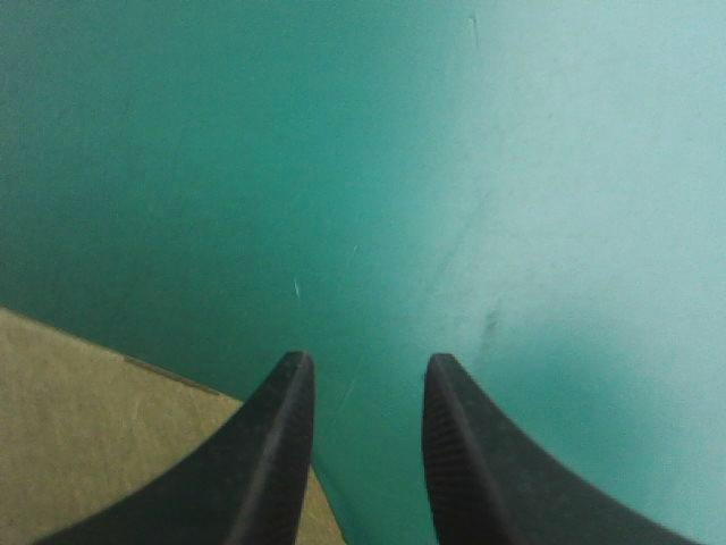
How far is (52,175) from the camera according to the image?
34.3cm

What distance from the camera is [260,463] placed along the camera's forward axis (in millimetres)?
77

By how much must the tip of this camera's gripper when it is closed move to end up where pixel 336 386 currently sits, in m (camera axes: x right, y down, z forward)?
(-0.013, 0.034, 0.142)

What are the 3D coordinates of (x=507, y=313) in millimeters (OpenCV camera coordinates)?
(63, 29, 243)

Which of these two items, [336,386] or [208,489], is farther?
[336,386]

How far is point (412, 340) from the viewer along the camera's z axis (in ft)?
0.84

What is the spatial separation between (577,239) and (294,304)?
0.14 m

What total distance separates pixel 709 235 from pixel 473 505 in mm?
195

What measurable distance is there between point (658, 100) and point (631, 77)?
15mm

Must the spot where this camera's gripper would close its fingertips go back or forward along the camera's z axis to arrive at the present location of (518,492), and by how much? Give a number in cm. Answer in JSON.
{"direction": "back", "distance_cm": 5.1}

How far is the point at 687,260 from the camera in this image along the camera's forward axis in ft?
0.73

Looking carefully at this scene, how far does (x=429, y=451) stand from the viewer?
0.11m

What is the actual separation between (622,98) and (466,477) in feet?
0.70

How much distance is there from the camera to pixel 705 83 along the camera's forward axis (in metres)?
0.23

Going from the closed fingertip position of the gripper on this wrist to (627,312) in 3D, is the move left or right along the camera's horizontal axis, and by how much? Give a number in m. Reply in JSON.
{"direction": "right", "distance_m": 0.106}

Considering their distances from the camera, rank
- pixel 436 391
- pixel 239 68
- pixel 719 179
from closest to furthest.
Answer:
pixel 436 391 < pixel 719 179 < pixel 239 68

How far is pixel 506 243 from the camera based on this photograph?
0.815 ft

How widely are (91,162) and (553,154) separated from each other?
10.21 inches

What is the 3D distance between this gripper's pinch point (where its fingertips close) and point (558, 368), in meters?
0.14

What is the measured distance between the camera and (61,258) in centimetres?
33.0

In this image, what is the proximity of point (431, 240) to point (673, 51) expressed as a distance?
0.13 m

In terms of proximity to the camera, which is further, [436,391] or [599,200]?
[599,200]

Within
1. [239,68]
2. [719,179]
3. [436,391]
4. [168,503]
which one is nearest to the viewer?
[168,503]

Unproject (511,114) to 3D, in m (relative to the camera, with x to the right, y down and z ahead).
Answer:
(0.068, -0.060, 0.258)

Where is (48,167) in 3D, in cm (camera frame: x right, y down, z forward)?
(-19.1, -4.8, 34.5)

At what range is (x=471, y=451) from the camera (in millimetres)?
82

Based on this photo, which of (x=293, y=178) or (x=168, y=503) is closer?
(x=168, y=503)
